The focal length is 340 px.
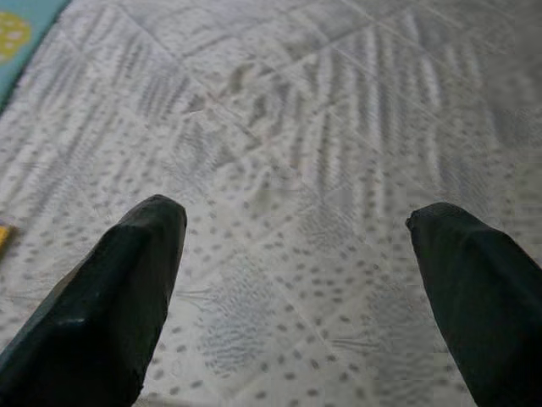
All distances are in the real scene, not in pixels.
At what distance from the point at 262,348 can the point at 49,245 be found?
243 millimetres

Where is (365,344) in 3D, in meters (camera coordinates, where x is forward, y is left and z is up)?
(0.313, -0.084, -0.131)

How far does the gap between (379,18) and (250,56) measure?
23.4cm

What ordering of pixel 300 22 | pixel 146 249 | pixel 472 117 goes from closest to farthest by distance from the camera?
1. pixel 146 249
2. pixel 472 117
3. pixel 300 22

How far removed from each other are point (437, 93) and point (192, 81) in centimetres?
34.2

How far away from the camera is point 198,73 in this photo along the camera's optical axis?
1.597ft

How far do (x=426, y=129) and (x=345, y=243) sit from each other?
0.665ft

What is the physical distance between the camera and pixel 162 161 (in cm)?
41.0

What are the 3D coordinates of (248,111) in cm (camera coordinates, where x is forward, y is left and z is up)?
(45.1, 3.2, 11.7)

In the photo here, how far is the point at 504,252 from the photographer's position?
6.9 cm

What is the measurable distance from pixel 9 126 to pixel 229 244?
12.93 inches

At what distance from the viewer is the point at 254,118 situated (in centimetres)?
44.6

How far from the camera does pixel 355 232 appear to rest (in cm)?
36.7

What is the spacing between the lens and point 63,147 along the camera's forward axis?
0.419 m

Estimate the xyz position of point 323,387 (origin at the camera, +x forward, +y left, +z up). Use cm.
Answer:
(29.6, -4.4, -16.1)

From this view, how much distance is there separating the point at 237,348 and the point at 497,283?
281 millimetres

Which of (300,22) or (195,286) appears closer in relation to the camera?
(195,286)

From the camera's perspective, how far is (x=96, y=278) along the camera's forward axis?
0.201ft

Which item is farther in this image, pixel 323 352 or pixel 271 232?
pixel 271 232

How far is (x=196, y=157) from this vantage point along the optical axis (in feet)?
1.356

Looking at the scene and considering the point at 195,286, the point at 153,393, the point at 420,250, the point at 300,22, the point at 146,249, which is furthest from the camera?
the point at 300,22

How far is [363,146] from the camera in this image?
1.398ft

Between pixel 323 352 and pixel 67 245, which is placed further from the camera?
pixel 67 245
